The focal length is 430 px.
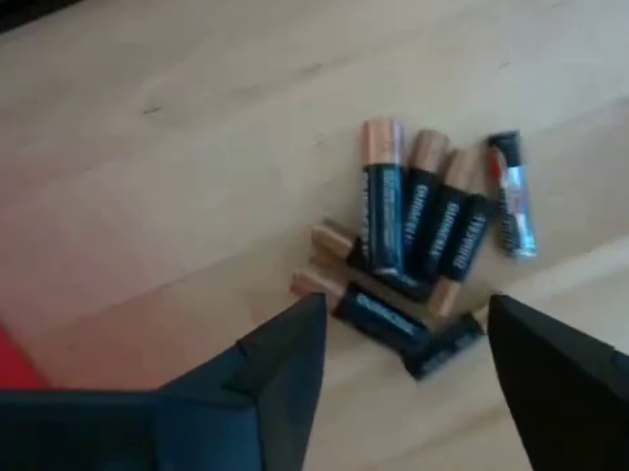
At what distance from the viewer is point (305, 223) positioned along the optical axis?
14.9 cm

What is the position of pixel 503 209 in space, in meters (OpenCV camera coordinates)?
(0.065, -0.009, 0.140)

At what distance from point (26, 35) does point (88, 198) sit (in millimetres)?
57

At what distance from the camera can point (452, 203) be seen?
136 millimetres

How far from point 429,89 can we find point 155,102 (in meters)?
0.093

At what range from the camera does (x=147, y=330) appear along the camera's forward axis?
0.512ft

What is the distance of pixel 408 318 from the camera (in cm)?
14.0

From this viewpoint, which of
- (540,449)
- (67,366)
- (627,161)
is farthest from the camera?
(67,366)

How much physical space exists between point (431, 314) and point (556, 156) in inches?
2.77

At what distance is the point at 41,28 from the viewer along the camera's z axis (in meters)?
0.151

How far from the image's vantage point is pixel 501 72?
0.139 metres

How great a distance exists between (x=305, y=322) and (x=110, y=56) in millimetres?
120

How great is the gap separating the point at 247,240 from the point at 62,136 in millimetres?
72

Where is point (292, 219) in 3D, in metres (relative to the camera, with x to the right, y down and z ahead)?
(-0.007, -0.006, 0.149)

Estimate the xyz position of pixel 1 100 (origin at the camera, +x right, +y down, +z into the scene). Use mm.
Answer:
(-105, -46, 154)

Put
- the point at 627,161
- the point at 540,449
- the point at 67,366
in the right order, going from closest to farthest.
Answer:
1. the point at 540,449
2. the point at 627,161
3. the point at 67,366

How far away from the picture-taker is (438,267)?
0.139m

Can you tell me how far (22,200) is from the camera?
0.156 metres

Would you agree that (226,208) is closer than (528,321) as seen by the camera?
No

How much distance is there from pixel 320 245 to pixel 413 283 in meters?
0.034

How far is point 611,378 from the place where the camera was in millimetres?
58

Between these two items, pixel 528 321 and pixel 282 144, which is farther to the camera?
pixel 282 144

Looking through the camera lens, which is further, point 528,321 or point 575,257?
point 575,257
